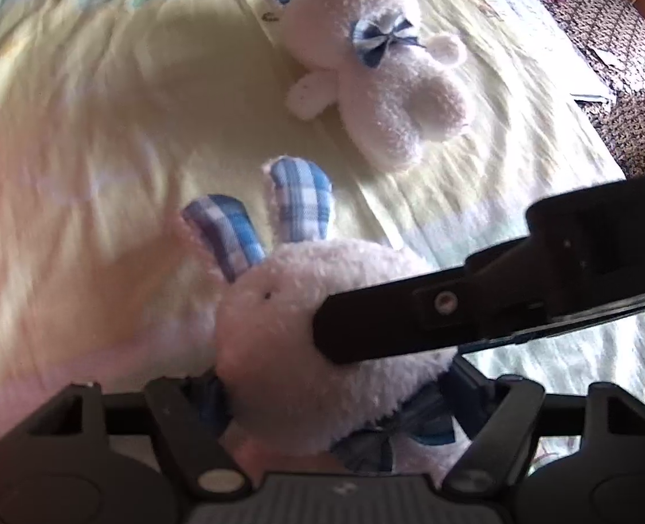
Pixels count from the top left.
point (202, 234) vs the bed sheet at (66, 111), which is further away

I'd go with the bed sheet at (66, 111).

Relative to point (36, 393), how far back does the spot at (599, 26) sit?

Approximately 47.2 cm.

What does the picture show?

Two pale pink plush toys with plaid bows lie on a pastel sheet, with a black gripper over the nearer one.

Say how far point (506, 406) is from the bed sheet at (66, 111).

Roughly 25.3 cm in a straight line.

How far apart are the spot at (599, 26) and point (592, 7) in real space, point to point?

Roughly 8.1 cm in a straight line.

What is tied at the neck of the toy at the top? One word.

Bow

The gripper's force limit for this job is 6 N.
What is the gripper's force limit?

6 N

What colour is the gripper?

The gripper is black.

